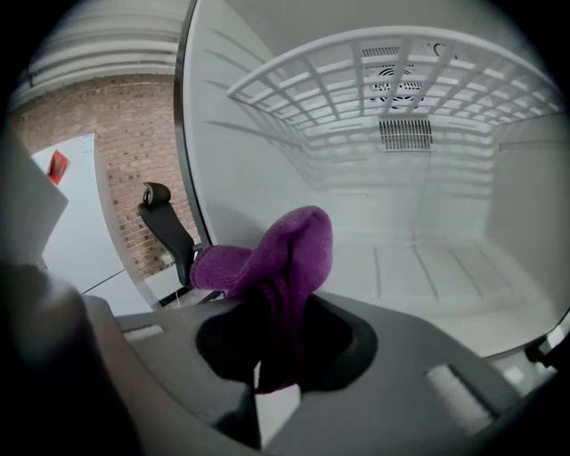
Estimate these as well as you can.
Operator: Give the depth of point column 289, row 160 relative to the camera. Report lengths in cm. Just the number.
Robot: 17
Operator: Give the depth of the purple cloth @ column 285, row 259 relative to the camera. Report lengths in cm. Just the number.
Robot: 9
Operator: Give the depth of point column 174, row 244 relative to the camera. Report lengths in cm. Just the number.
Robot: 68
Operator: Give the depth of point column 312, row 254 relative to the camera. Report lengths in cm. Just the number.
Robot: 9
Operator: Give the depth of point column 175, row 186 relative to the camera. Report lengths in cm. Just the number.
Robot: 103
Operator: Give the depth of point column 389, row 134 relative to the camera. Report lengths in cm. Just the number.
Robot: 15
